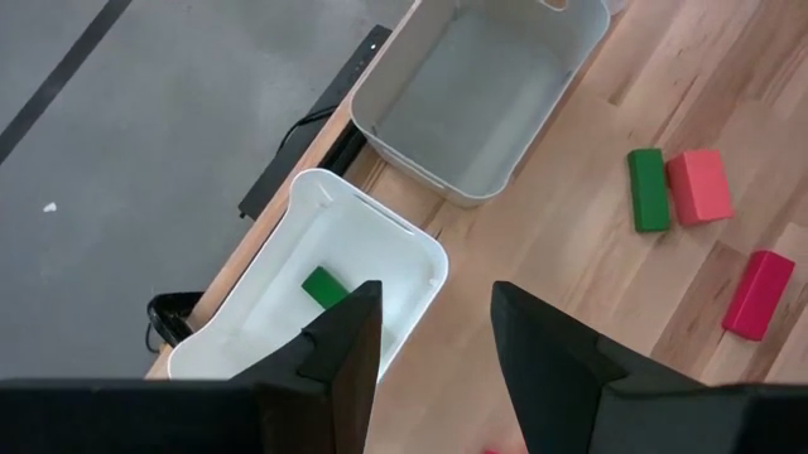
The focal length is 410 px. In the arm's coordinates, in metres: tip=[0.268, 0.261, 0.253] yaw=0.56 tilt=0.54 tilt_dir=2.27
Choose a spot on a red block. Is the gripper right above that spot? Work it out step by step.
Red block: pixel (770, 269)
Where the gripper would land: (443, 305)
Offset right in the picture ≈ 0.274 m
Offset up in the picture ≈ 0.029 m
Picture right, in the arm's axes = (cos(yaw), sin(yaw)) = (cos(0.56), sin(0.56)) = (0.847, 0.531)
Picture up, in the arm's axes = (-sin(yaw), cos(yaw)) = (-0.531, 0.847)
Move = offset right * picture right + offset up * picture up = 0.274 * (0.847, 0.531) + 0.029 * (-0.531, 0.847) = (0.217, 0.170) m
Goal = tip + move = (0.268, 0.261) + (0.217, 0.170) = (0.485, 0.431) m
Distance to move = sqrt(0.217^2 + 0.170^2) = 0.276 m
Lined up (within 0.02 m)? 0.276 >= 0.02, so no
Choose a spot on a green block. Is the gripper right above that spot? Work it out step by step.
Green block: pixel (647, 164)
Where the gripper would land: (443, 305)
Offset right in the picture ≈ 0.184 m
Offset up in the picture ≈ 0.123 m
Picture right, in the arm's axes = (cos(yaw), sin(yaw)) = (cos(0.56), sin(0.56)) = (0.847, 0.531)
Picture up, in the arm's axes = (-sin(yaw), cos(yaw)) = (-0.531, 0.847)
Move = offset right * picture right + offset up * picture up = 0.184 * (0.847, 0.531) + 0.123 * (-0.531, 0.847) = (0.091, 0.202) m
Goal = tip + move = (0.268, 0.261) + (0.091, 0.202) = (0.359, 0.463) m
Distance to move = sqrt(0.091^2 + 0.202^2) = 0.222 m
Lined up (within 0.02 m)? 0.222 >= 0.02, so no
